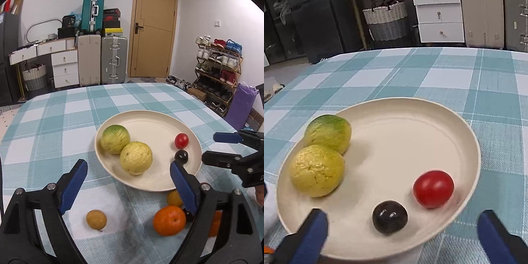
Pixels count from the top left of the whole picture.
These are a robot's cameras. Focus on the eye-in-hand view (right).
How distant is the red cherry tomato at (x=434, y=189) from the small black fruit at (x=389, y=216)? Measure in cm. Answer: About 4.0 centimetres, straight-line.
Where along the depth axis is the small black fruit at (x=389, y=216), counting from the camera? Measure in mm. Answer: Close to 167 millimetres.
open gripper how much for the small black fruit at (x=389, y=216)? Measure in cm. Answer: 2.8 centimetres
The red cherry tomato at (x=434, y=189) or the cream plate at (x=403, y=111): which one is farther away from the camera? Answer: The cream plate.
